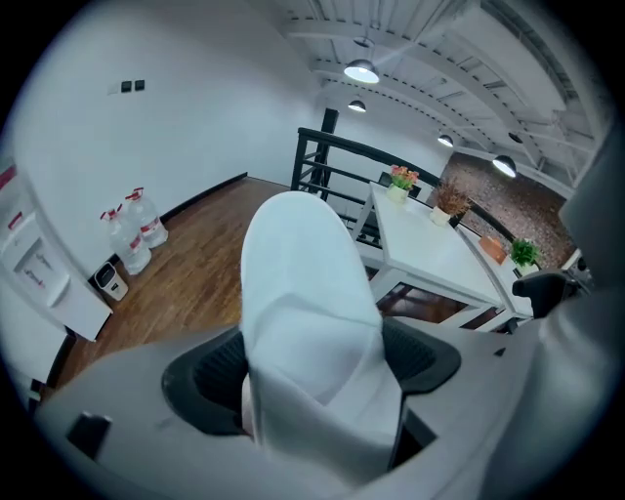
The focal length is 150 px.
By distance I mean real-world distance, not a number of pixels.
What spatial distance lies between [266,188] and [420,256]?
2526mm

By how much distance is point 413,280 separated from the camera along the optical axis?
40.4 centimetres

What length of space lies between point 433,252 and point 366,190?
4363mm

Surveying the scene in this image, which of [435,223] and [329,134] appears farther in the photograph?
[329,134]

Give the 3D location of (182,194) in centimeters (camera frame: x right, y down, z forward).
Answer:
(-162.1, -66.6, 139.1)

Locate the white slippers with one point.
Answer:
(299, 293)

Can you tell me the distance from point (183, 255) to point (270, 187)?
188.7 cm

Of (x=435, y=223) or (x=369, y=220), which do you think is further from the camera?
(x=369, y=220)

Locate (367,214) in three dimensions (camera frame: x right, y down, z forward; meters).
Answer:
(0.438, -0.282, 1.146)

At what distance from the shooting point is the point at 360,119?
12.256ft

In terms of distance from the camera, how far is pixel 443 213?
0.645 m

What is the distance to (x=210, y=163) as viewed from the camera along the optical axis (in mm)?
1614

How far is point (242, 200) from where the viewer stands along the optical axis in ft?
6.337

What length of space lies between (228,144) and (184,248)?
5.503ft

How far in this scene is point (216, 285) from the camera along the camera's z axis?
96.7cm

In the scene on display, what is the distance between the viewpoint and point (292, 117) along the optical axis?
290.0 cm

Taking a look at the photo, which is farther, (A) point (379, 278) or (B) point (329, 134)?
(B) point (329, 134)

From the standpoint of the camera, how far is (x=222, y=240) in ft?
4.269
